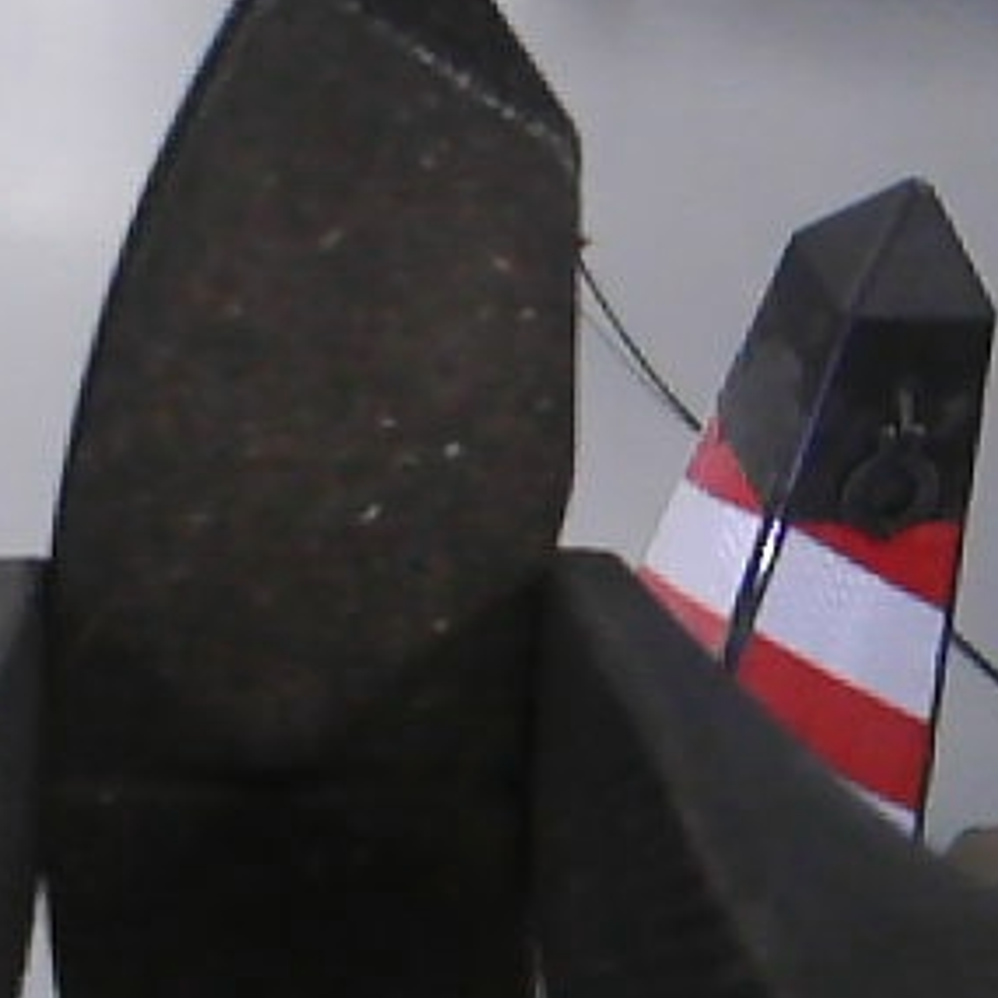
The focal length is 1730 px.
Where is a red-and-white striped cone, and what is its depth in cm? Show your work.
Position in the image: (807, 534)
Opposite edges: (687, 475), (964, 514)
Span in the image = √((964 − 687)² + (514 − 475)²) = 280 px
Physical span ≈ 15.7 cm
Depth = focal length × physical span / span in the image = 1730 × 15.7 / 280 = 97.0 cm
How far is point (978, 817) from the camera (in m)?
1.400
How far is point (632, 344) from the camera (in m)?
1.934
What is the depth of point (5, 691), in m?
0.106
